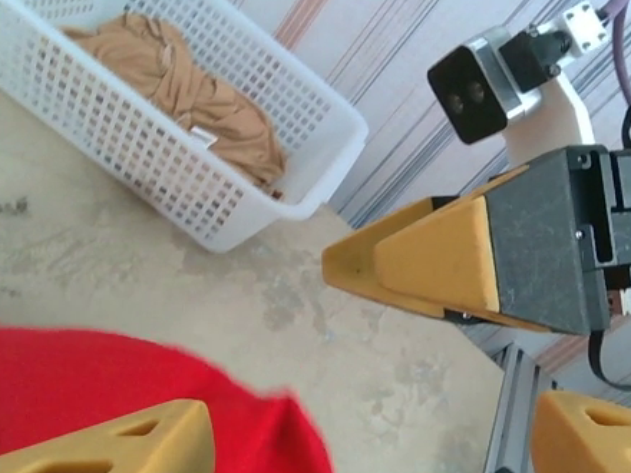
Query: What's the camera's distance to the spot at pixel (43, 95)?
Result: About 457 millimetres
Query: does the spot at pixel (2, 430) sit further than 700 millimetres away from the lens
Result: No
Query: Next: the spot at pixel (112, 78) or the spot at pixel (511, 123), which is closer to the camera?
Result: The spot at pixel (511, 123)
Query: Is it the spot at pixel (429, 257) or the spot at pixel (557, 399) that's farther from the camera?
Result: The spot at pixel (429, 257)
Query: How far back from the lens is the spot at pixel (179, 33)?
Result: About 620 millimetres
